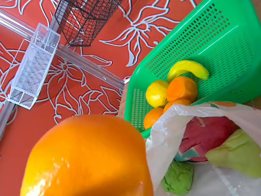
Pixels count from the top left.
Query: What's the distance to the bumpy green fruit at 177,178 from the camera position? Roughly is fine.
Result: 42 cm
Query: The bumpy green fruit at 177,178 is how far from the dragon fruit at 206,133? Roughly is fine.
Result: 11 cm
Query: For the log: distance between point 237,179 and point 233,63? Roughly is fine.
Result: 24 cm
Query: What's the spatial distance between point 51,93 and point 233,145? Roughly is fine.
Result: 68 cm
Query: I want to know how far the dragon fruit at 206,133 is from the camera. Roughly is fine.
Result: 38 cm
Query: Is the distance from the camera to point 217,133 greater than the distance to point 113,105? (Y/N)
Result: N
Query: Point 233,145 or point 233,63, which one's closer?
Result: point 233,145
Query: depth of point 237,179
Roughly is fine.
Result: 38 cm
